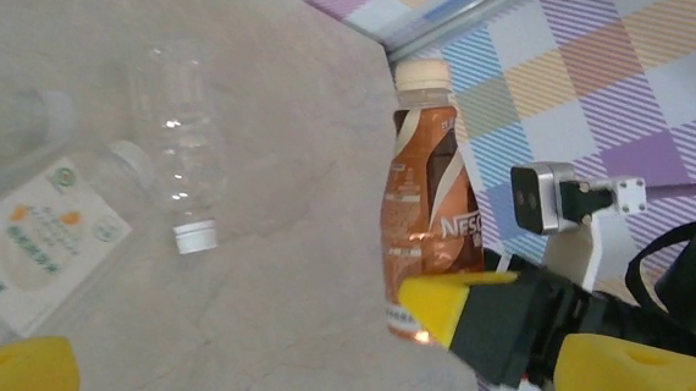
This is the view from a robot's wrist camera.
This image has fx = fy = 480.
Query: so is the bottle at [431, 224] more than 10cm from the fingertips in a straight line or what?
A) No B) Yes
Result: B
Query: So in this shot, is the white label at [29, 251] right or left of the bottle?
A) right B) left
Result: B
